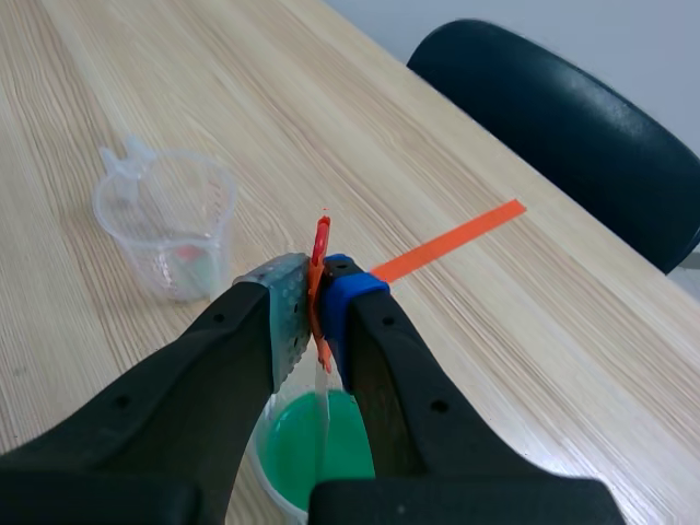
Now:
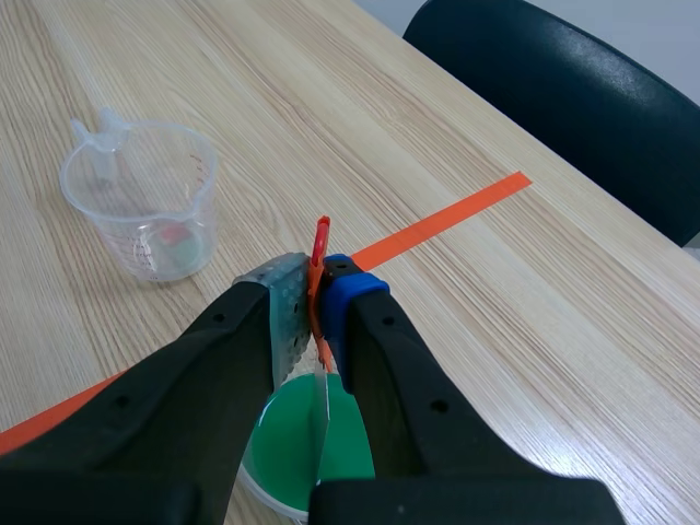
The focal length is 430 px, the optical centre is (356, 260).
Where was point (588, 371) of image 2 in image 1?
[577, 391]
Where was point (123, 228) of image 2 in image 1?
[150, 251]
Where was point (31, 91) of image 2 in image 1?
[54, 111]
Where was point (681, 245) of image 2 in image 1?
[666, 272]
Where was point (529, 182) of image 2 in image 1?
[525, 209]
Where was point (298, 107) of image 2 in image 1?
[306, 132]
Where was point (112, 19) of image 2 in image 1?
[130, 42]
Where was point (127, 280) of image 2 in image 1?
[146, 296]
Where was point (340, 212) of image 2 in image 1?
[347, 236]
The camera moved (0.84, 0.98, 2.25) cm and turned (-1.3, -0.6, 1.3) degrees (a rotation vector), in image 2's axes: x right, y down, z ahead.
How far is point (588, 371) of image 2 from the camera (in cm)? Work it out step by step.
In image 1: (577, 391)
Lens distortion: small
Corrected for the turn = (577, 391) rotated by (1.3, 0.6, -1.3) degrees = (584, 376)
Disparity in y = 376 − 371 = 5 px, too small to triangulate
Depth ≈ 31.5 cm
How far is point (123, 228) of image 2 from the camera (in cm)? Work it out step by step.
In image 1: (150, 251)
Lens distortion: small
Corrected for the turn = (150, 251) rotated by (1.3, 0.6, -1.3) degrees = (155, 246)
Disparity in x = 155 − 123 = 32 px
Pixels from centre = 155 − 356 = -201 px
Depth = (focal length × move right − pixels from centre × move ahead) ÷ disparity = (430 × 0.84 − (-201) × 2.25) ÷ 32 = (361.2 − (-452.25)) ÷ 32 = 813.45 ÷ 32 = 25.4 cm
